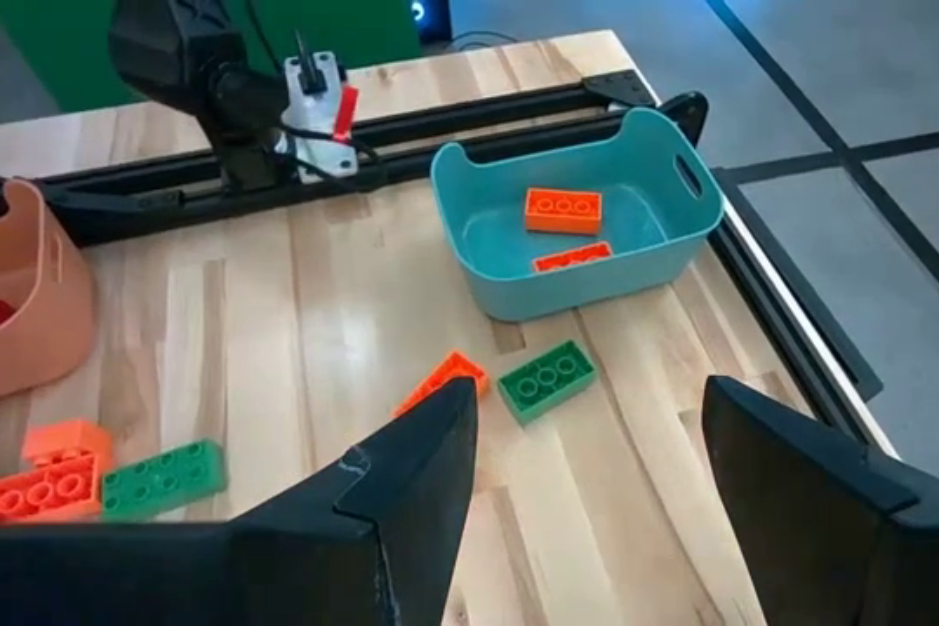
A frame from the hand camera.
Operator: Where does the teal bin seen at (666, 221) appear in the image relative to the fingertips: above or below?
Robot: Above.
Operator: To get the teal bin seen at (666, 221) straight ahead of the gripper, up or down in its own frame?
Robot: Down.
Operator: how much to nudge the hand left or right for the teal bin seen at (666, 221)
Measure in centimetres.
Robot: Right 9.0 cm.
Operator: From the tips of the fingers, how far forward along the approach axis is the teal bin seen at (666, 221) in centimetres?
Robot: 39.7 cm.
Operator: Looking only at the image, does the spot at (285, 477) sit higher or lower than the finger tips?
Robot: Lower.
